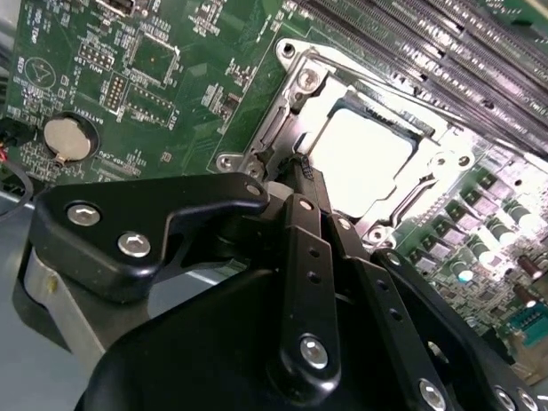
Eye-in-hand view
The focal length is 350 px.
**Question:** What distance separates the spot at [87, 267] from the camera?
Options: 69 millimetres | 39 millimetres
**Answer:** 69 millimetres

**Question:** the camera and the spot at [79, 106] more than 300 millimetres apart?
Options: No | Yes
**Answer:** No

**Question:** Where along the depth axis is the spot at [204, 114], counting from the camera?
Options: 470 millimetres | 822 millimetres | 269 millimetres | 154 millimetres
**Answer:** 154 millimetres

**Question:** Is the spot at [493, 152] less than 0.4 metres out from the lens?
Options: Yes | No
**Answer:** Yes

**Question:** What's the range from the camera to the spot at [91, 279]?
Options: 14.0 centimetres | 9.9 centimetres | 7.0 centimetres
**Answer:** 7.0 centimetres

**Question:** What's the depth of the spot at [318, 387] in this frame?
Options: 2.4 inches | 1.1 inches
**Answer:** 2.4 inches

